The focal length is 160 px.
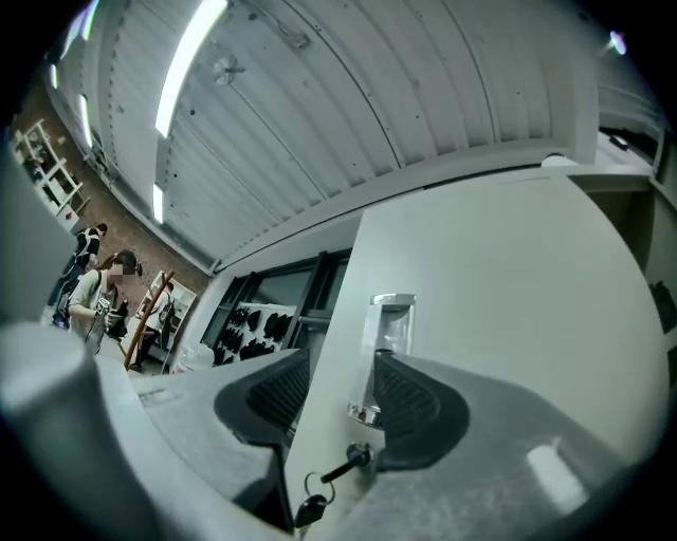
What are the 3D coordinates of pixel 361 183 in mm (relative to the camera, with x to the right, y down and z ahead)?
(183, -752, 1249)

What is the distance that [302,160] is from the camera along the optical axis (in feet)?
3.851

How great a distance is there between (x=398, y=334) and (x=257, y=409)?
10.8cm

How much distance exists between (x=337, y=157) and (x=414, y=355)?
1390 mm

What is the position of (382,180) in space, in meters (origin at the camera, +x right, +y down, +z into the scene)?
(0.332, -0.714, 1.122)

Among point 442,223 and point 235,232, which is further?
point 235,232

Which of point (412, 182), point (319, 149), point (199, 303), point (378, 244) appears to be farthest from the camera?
point (199, 303)

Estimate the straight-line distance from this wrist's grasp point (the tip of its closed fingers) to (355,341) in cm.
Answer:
3.8

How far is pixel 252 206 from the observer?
1.749 m

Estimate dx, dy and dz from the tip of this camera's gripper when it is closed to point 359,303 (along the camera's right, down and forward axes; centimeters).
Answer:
(2.7, -2.0, 5.4)

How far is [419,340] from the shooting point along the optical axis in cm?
10.7

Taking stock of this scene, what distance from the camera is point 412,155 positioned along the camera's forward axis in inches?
37.41

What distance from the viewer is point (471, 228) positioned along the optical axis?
0.134 metres

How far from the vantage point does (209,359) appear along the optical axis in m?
1.027

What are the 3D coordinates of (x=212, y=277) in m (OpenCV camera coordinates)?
(-3.295, 0.149, 3.484)

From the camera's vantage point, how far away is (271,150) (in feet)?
3.713

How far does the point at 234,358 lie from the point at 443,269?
7.433 ft

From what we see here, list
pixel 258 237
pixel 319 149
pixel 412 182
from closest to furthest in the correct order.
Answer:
pixel 412 182 → pixel 319 149 → pixel 258 237

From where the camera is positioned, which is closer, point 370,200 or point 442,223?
point 442,223

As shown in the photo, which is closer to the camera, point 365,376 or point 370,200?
point 365,376

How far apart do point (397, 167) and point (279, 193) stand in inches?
45.82

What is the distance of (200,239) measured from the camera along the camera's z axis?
111.83 inches

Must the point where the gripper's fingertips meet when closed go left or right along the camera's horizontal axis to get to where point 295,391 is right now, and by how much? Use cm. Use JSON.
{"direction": "left", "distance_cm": 1.8}

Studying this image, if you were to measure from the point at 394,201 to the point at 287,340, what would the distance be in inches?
47.80

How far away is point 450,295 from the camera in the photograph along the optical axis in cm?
11.4

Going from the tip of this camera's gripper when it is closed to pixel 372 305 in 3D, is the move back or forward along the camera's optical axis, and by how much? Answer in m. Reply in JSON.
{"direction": "forward", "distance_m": 0.043}

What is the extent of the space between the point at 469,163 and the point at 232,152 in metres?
1.984
